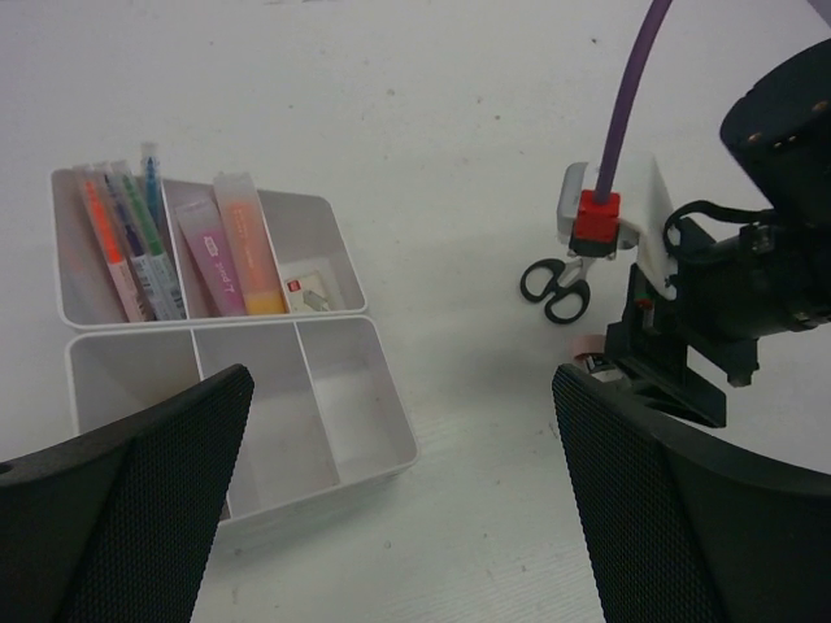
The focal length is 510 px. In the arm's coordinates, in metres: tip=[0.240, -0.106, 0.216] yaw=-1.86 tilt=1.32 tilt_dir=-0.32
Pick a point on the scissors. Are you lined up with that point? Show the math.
Scissors: at (566, 284)
Spot straight below the gripper: (369, 478)
Gap right in the picture ≈ 0.164 m
Gap up in the picture ≈ 0.173 m
Picture right, in the arm's axes = (cos(yaw), sin(yaw)) = (cos(-1.86), sin(-1.86)) = (-0.285, -0.958)
Picture up, in the arm's axes = (-sin(yaw), cos(yaw)) = (0.958, -0.285)
Move = gap right × picture right + gap up × picture up = 0.164 × (-0.285, -0.958) + 0.173 × (0.958, -0.285) = (0.119, -0.206) m
Target = tip + move = (0.240, -0.106) + (0.119, -0.206) = (0.359, -0.312) m
Distance to move = √(0.119² + (-0.206)²) = 0.238 m
Lined up (within 0.02 m)? 0.238 ≥ 0.02, so no
